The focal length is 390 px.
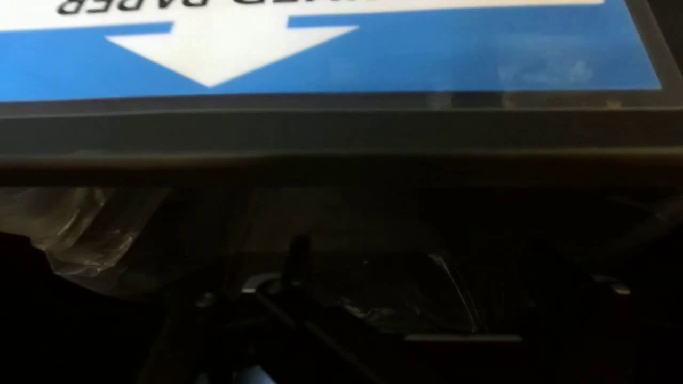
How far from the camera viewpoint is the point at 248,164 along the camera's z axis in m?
0.12

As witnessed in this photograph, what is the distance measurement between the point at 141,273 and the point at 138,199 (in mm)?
80

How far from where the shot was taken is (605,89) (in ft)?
0.39

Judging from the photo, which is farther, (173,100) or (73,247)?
(73,247)

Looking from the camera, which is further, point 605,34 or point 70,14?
point 70,14

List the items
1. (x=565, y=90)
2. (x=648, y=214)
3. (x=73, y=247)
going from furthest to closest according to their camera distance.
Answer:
(x=73, y=247) → (x=648, y=214) → (x=565, y=90)

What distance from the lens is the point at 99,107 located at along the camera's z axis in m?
0.14

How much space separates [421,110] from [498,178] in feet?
0.10

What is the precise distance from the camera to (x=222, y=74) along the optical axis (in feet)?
0.45

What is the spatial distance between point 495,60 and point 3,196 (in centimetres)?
25.4

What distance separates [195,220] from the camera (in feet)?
1.30

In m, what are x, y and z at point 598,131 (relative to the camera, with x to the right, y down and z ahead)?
(0.074, -0.018, 0.113)

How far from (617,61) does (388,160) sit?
0.08m

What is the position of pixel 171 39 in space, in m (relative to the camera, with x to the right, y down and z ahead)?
(-0.065, -0.059, 0.148)

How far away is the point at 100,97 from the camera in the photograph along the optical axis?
13.8 centimetres

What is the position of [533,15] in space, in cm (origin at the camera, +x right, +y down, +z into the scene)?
(6.6, -6.2, 13.6)

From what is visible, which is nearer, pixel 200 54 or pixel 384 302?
pixel 200 54

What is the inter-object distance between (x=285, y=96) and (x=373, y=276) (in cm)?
38.6

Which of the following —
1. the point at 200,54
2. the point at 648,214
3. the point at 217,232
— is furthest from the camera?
the point at 217,232

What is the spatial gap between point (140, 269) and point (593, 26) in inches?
13.93

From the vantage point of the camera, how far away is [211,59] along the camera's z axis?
0.14 m

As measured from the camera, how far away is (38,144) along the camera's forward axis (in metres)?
0.13

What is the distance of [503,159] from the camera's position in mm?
116
